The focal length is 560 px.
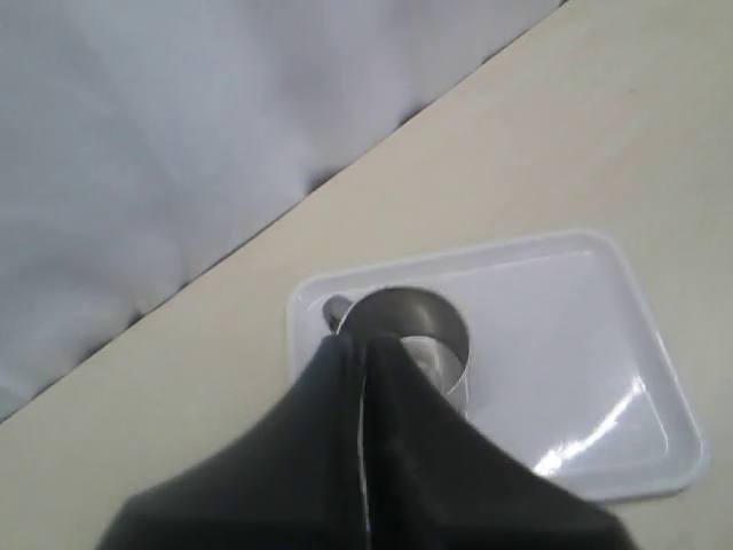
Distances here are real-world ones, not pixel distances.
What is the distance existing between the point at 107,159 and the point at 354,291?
0.672ft

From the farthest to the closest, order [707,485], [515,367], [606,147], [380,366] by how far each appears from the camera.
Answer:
[606,147] → [515,367] → [707,485] → [380,366]

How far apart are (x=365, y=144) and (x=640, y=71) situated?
10.19 inches

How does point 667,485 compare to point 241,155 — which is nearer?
point 667,485

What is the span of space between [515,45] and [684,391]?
363 millimetres

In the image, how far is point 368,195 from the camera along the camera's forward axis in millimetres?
506

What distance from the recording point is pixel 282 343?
44.6 cm

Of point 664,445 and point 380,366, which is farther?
point 664,445

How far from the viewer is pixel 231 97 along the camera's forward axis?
1.288ft

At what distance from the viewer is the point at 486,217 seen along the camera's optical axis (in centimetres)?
46.8

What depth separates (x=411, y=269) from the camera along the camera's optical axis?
0.454m

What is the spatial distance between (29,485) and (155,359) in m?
0.124

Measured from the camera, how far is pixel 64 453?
0.434 meters

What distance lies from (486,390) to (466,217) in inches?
5.83

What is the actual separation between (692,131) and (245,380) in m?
0.416

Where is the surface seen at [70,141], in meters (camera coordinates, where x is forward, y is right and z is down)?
(0.339, -0.175, -0.064)

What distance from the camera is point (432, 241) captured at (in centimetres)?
46.6

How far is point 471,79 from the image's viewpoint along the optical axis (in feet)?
1.829

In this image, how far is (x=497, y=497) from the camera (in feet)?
0.195

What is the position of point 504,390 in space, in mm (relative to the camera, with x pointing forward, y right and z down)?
(389, 96, 97)

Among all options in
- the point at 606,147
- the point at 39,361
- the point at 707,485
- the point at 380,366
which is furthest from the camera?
the point at 606,147

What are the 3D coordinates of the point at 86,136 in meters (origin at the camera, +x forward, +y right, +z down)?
(0.344, -0.168, -0.068)

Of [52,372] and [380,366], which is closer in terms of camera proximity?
[380,366]
